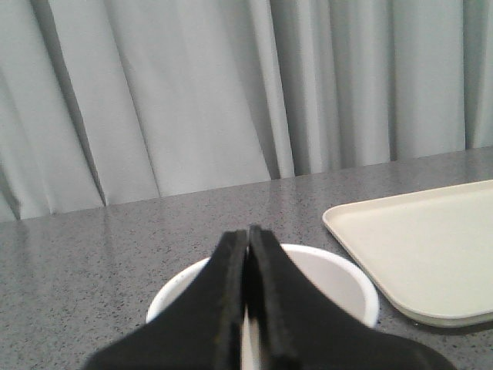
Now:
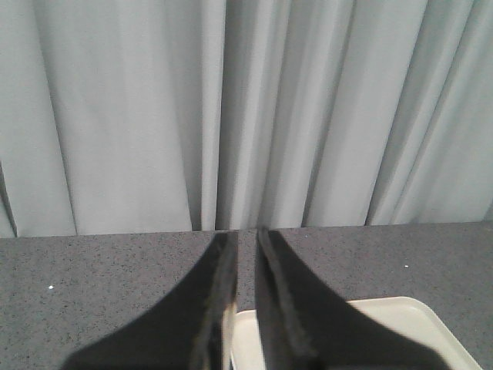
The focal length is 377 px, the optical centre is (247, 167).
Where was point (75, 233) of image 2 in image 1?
[158, 195]
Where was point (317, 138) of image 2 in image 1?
[384, 56]
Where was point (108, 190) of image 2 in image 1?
[183, 147]
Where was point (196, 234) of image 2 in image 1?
[275, 183]
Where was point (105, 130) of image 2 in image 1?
[172, 84]
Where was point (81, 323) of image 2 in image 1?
[170, 241]
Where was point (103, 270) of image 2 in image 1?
[188, 212]
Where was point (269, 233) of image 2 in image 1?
on the gripper
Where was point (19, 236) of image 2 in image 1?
[108, 204]
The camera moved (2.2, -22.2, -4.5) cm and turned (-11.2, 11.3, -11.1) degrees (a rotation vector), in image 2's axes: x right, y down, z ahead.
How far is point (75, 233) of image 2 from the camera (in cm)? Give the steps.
Match in image 1: (158, 195)
Lens distortion: small
Corrected for the turn = (158, 195) rotated by (11.2, -11.3, 11.1) degrees = (77, 94)
Shift in y = 94 - 233 = -139 px
Pixels from centre = 94 - 167 = -73 px
Depth = (focal length * move down - pixels from centre * move ahead) / shift = (377 * (-22.2) - (-73) * (-4.5)) / (-139) = (-8369.4 - 328.5) / (-139) = -8697.9 / (-139) = 62.6 cm
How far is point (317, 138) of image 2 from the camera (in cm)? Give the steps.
Match in image 1: (384, 56)
Lens distortion: small
Corrected for the turn = (384, 56) rotated by (11.2, -11.3, 11.1) degrees = (337, 2)
Shift in y = 2 - 138 = -136 px
Pixels from centre = 2 - 167 = -165 px
Depth = (focal length * move down - pixels from centre * move ahead) / shift = (377 * (-22.2) - (-165) * (-4.5)) / (-136) = (-8369.4 - 742.5) / (-136) = -9111.9 / (-136) = 67.0 cm
